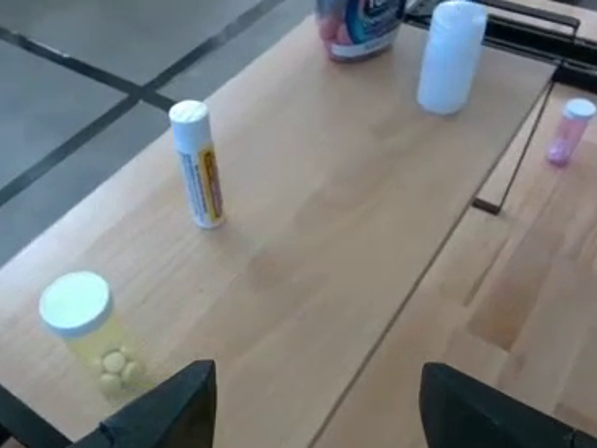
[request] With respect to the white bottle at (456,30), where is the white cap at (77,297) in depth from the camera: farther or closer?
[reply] Closer
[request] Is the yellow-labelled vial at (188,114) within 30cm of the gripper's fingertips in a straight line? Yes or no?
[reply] Yes
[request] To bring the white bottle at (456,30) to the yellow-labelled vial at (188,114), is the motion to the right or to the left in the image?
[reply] Left
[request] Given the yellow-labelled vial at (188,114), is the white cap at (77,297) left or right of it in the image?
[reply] Left
